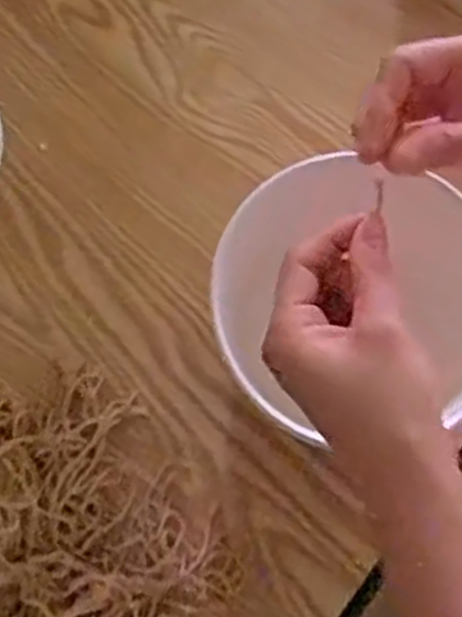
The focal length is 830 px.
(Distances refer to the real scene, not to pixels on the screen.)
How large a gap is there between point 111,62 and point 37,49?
0.195ft

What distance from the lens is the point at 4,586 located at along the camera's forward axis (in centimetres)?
51.4

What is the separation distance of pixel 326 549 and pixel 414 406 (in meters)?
0.253

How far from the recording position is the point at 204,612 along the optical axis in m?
0.557

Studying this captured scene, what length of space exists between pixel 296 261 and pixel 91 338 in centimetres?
25.1

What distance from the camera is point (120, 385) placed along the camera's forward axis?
58.0 centimetres

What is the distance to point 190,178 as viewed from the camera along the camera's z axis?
2.012 ft

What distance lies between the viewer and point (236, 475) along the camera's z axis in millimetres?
581

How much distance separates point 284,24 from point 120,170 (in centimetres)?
17.7

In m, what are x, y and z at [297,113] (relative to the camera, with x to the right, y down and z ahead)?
(0.051, -0.149, 0.621)

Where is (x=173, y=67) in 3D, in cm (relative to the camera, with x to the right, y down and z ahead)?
(-4.5, -18.8, 62.6)

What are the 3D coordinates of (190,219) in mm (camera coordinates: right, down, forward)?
(-30, -67, 608)

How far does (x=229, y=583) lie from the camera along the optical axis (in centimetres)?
56.3

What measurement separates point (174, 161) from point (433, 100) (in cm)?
28.5

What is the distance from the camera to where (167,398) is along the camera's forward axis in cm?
58.4

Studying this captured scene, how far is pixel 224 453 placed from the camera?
22.97 inches

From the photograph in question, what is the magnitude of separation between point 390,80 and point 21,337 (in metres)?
0.333

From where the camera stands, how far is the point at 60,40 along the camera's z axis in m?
0.626
